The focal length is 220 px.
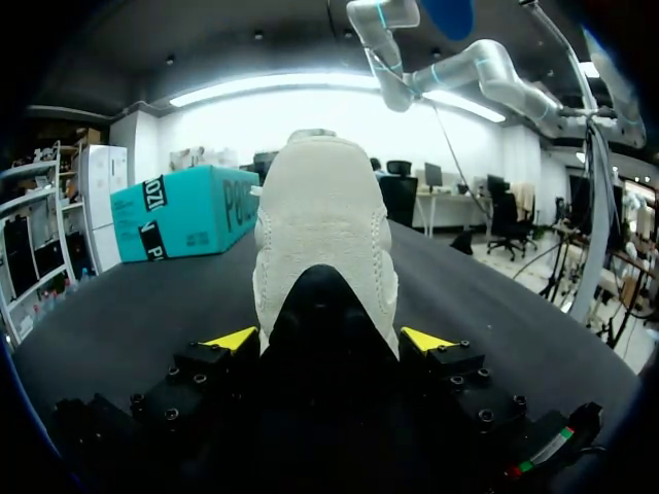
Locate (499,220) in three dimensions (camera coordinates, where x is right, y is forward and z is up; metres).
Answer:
(2.599, 2.563, 0.487)

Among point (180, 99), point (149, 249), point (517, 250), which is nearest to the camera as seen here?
point (149, 249)

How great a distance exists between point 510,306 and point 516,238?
3.605 metres

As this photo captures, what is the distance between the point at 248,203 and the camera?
1.764 feet

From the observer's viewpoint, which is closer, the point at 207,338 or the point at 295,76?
the point at 207,338

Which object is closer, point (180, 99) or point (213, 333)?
point (213, 333)

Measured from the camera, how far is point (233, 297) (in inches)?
8.08

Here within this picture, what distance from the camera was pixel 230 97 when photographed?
2.534 meters

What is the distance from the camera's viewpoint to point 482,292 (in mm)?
186

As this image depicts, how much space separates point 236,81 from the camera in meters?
2.055

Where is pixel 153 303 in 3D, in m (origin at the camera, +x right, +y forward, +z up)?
(-0.200, 0.182, -0.057)

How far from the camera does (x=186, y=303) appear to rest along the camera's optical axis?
189 mm

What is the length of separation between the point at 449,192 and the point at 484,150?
5.395ft

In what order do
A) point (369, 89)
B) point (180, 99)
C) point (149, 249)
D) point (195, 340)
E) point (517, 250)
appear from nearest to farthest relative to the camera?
point (195, 340) → point (149, 249) → point (180, 99) → point (517, 250) → point (369, 89)

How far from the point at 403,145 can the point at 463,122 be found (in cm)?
158.0

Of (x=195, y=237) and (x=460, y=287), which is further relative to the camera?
(x=195, y=237)

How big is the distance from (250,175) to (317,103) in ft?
9.882

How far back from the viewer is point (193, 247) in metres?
0.337

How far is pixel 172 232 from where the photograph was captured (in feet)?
1.055

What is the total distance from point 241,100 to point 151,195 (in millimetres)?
3398

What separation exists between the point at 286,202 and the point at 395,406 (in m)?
0.102

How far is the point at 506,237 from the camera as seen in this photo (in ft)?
8.343

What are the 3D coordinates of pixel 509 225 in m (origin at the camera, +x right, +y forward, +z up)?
(2.707, 2.451, 0.403)
